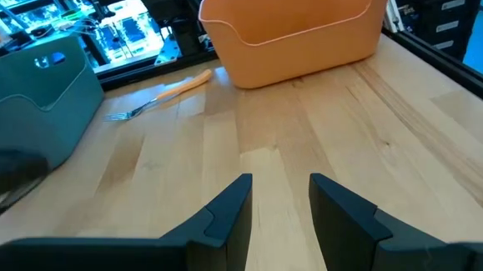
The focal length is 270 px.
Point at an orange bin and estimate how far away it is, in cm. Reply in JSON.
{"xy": [263, 34], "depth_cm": 50.6}
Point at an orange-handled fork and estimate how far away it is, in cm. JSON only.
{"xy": [128, 116], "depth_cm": 46.1}
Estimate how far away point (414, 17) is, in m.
0.562
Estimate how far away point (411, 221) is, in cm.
21.6
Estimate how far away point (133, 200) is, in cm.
30.9
